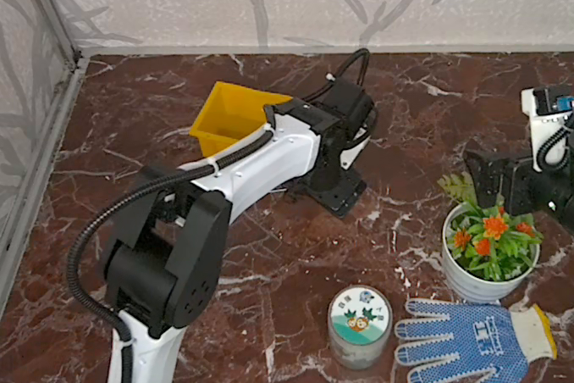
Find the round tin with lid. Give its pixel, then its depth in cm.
(360, 315), 81.1 cm
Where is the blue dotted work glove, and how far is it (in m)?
(460, 341), 0.874 m
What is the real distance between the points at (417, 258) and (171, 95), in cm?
54.5
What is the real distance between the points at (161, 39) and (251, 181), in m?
0.74
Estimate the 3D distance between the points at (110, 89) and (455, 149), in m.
0.65
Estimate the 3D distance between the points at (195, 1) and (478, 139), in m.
0.59
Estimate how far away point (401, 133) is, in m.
1.11
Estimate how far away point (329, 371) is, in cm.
85.3
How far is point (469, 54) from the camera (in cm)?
123.8
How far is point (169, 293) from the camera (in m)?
0.53
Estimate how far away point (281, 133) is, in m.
0.68
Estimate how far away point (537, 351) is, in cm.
86.4
